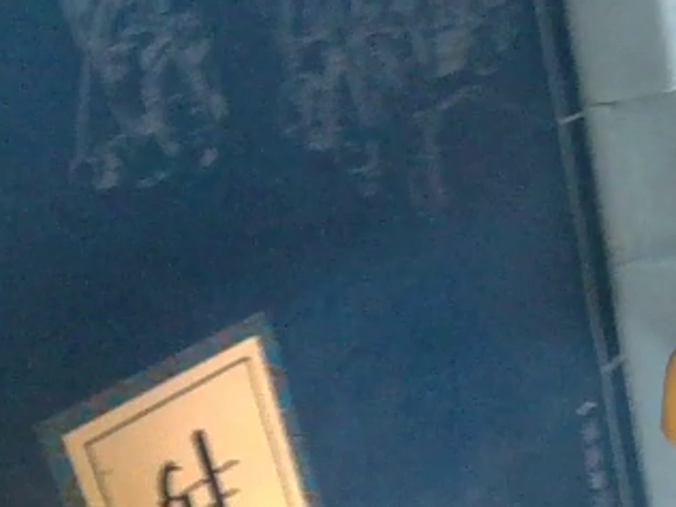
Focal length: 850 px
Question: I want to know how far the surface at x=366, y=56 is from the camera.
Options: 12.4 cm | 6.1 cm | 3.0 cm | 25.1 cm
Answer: 12.4 cm

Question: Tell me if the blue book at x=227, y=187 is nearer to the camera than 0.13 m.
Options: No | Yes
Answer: Yes

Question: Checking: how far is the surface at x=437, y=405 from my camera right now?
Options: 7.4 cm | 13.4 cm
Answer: 13.4 cm

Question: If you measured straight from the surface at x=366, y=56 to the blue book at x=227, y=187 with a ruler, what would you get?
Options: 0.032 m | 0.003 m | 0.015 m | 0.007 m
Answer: 0.032 m

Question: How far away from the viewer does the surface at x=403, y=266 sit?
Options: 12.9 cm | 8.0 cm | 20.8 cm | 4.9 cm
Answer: 12.9 cm

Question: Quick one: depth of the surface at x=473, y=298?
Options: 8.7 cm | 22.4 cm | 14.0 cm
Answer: 14.0 cm

